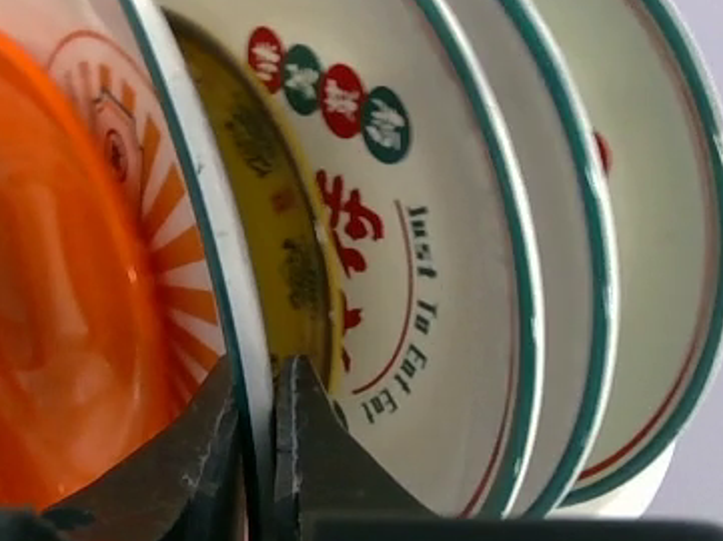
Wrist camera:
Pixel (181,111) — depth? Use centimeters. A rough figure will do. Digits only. 12
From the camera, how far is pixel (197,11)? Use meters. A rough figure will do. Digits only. 0.21
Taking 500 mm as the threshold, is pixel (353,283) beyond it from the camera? no
